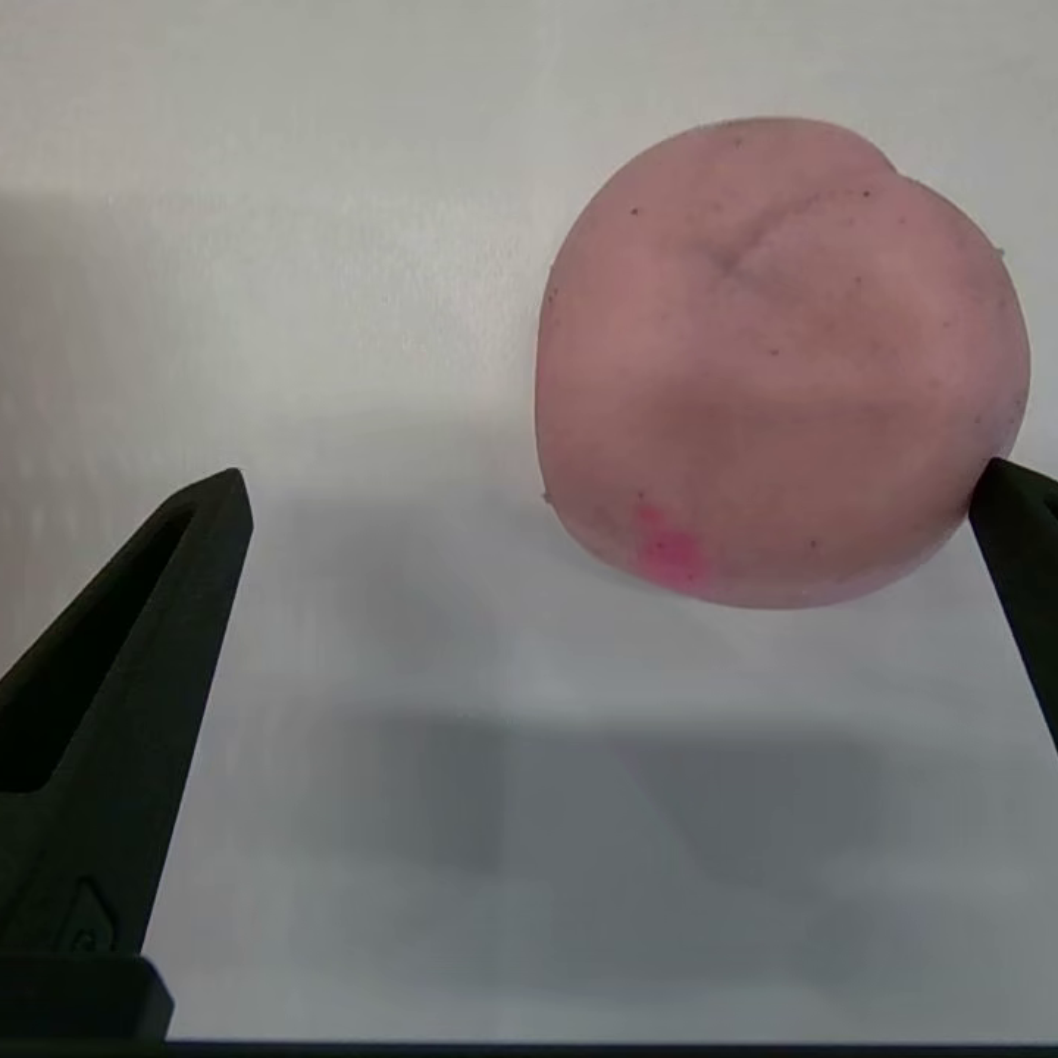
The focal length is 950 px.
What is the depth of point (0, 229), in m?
0.180
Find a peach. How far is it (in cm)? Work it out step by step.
Pixel: (776, 362)
Edge pixels: (566, 239), (967, 506)
Apparent size = sqrt((967 - 566)**2 + (506 - 239)**2) = 482 px
Real size ~ 6.8 cm
Distance = focal length * real size / apparent size = 950 * 6.8 / 482 = 13.4 cm
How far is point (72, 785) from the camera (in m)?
0.077
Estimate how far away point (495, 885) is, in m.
0.186
